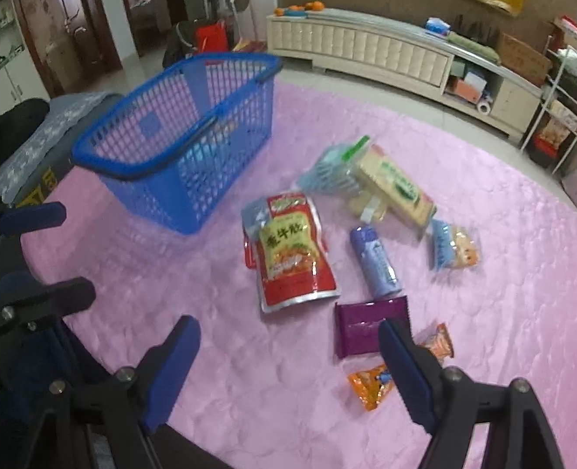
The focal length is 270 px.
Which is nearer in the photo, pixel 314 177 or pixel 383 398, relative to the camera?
pixel 383 398

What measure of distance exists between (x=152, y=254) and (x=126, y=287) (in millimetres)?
46

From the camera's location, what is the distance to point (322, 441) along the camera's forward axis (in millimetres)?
162

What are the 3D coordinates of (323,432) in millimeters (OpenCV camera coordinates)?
(28, 156, 167)

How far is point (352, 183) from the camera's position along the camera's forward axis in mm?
276

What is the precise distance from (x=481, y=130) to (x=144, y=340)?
66.57 inches

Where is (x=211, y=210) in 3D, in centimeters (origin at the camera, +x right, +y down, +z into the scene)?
(-8.6, -2.7, 28.8)

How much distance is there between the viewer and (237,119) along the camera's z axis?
25.7 centimetres

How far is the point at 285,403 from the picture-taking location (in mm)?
182

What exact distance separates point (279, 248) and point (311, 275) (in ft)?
0.127

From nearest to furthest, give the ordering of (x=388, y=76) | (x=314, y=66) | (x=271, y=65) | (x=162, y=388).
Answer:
(x=162, y=388) < (x=271, y=65) < (x=388, y=76) < (x=314, y=66)

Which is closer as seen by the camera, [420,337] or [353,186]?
[420,337]

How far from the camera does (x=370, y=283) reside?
0.237m

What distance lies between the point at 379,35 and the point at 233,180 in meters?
1.385

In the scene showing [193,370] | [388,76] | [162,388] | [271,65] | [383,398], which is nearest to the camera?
[162,388]

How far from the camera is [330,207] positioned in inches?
11.52

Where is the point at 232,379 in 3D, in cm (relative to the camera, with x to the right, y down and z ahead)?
(-4.7, 11.9, 19.3)

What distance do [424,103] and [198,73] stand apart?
137.0 centimetres

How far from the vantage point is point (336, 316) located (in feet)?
0.733

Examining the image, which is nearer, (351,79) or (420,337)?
(420,337)

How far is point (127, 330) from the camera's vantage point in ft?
0.696

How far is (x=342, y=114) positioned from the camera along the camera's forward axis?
40.1cm

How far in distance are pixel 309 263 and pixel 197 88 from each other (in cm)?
33.2
